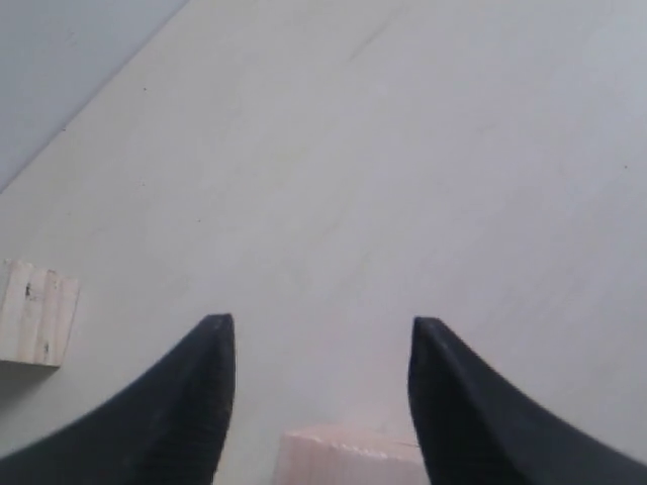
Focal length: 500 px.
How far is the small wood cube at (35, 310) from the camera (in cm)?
25.8
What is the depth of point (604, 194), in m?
0.24
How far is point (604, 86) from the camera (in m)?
0.26
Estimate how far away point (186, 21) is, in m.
0.36
